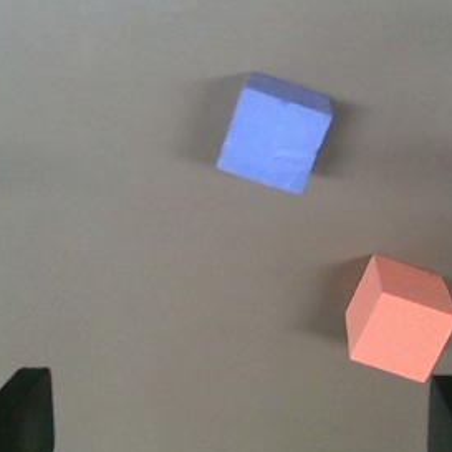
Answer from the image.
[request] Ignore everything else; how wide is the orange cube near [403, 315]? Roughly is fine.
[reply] about 8 centimeters
